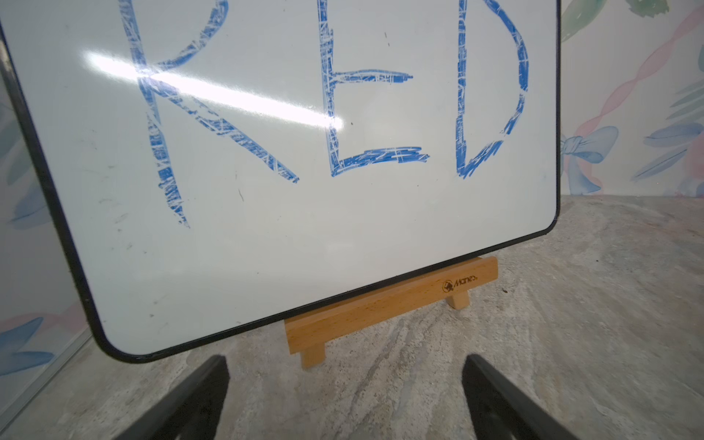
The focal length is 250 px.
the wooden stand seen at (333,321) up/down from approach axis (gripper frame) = Down by 52 mm
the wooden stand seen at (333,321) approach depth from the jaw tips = 67 mm
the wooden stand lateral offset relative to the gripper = Left by 9 mm
